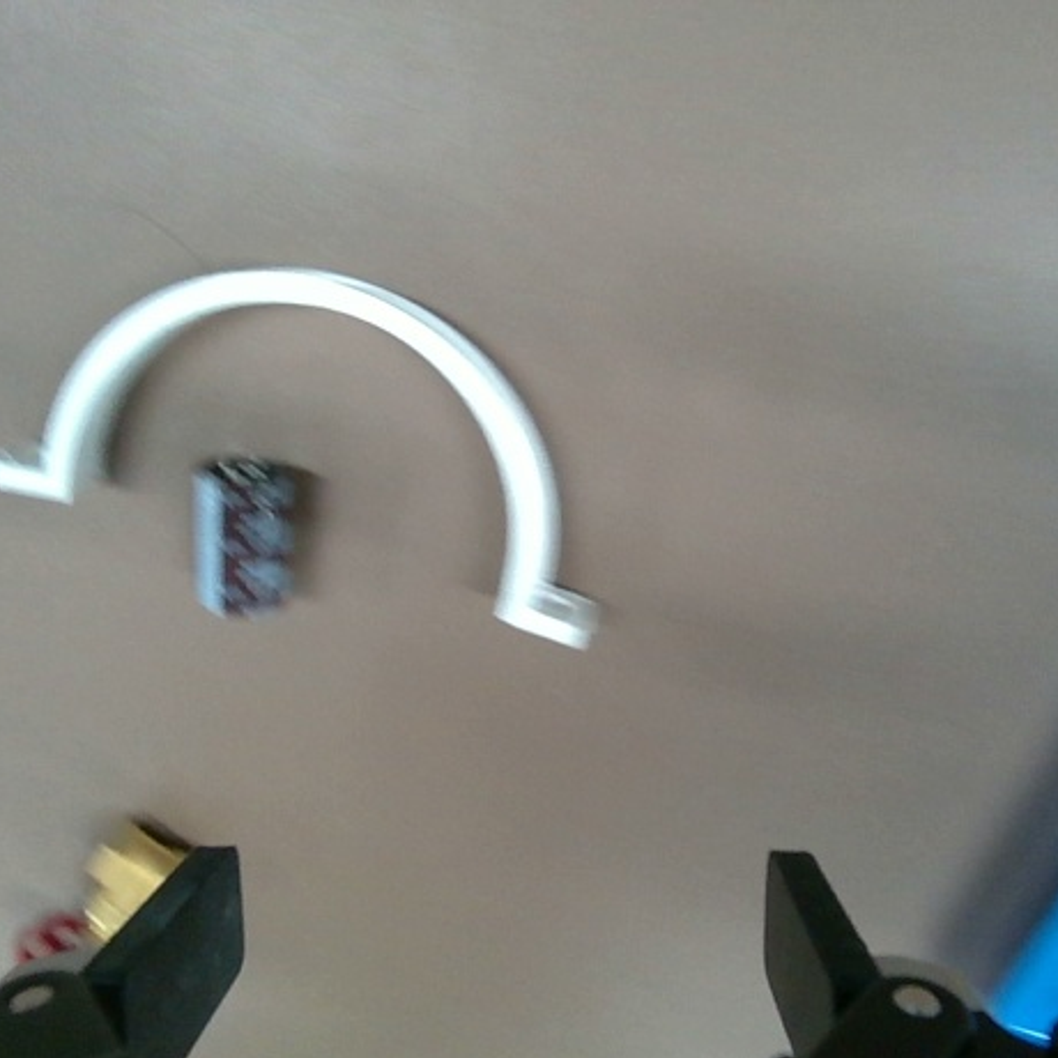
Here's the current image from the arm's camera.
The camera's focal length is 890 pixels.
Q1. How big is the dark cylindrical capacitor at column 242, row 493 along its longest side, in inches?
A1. roughly 2.1in

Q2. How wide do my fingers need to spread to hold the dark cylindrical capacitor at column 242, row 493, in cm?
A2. roughly 3.2cm

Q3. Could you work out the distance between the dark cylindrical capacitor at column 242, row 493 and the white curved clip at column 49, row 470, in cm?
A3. roughly 6.0cm

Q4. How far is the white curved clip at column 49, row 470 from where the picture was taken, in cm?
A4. roughly 28.0cm

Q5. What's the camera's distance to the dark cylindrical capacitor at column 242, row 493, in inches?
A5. roughly 11.3in

